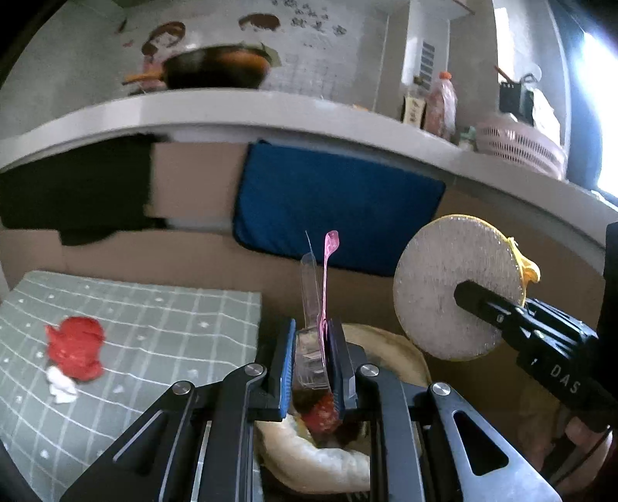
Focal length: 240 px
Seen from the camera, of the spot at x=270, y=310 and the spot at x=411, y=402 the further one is the spot at x=270, y=310.
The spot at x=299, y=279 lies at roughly 17.7 in from the camera.
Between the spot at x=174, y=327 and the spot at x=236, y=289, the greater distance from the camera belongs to the spot at x=236, y=289.
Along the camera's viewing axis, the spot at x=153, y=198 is 12.8 in out.
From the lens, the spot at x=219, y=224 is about 14.8 in away.
